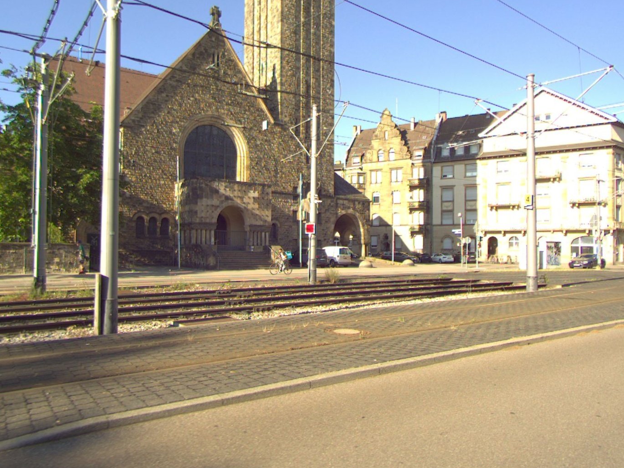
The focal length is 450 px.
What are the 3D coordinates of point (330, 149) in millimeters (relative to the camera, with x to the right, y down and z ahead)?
(1839, -8550, 47977)

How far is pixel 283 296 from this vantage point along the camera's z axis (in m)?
13.8

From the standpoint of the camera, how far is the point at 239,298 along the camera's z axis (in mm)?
12758

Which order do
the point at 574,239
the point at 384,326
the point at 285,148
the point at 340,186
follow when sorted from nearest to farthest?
the point at 384,326 < the point at 285,148 < the point at 340,186 < the point at 574,239

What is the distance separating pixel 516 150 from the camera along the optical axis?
2727 inches

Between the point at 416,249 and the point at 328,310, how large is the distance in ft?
221

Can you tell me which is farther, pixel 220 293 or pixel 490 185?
pixel 490 185

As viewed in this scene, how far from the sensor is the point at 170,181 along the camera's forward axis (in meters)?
36.5

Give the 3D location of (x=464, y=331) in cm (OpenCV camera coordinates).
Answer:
(255, 158, 789)

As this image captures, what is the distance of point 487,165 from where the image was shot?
234 feet

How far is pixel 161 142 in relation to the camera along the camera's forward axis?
36132 mm

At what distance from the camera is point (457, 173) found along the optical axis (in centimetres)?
7325

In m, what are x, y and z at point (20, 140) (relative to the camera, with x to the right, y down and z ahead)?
(-16.70, -5.14, 24.19)

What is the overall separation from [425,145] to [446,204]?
33.9 ft

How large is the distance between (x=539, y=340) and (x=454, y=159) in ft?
229

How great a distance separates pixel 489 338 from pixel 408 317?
2.41 meters

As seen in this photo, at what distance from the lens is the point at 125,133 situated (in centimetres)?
3417

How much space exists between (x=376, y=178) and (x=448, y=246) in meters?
16.1

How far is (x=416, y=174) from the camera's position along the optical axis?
76018 mm

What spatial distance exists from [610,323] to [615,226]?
216 feet

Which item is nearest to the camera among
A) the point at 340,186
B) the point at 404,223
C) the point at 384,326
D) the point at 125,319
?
the point at 384,326

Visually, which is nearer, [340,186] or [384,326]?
[384,326]

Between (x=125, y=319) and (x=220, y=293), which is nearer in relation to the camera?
(x=125, y=319)
